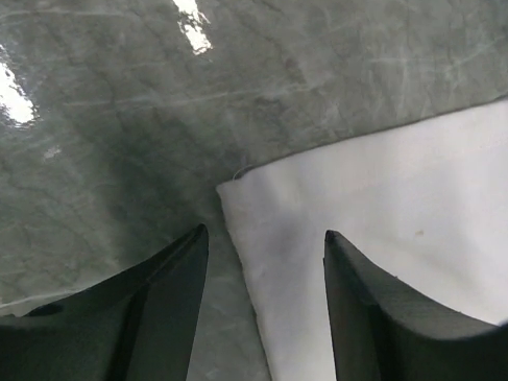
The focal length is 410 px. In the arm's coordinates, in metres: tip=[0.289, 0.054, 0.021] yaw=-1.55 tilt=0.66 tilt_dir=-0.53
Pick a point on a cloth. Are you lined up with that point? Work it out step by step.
Cloth: at (484, 205)
Going straight down, the gripper lands at: (254, 227)
Offset right in the picture ≈ 0.115 m
Offset up in the picture ≈ -0.004 m
Picture right, in the arm's axes = (cos(yaw), sin(yaw)) = (cos(-1.55), sin(-1.55)) = (0.021, -1.000)
Picture up, in the arm's axes = (-sin(yaw), cos(yaw)) = (1.000, 0.021)
Move = offset right × picture right + offset up × picture up = 0.115 × (0.021, -1.000) + (-0.004) × (1.000, 0.021) = (-0.002, -0.115) m
Target = tip + move = (0.289, 0.054) + (-0.002, -0.115) = (0.287, -0.061) m
Length of the move = √((-0.002)² + (-0.115)²) = 0.115 m
Lined up (within 0.02 m)? 0.115 ≥ 0.02, so no
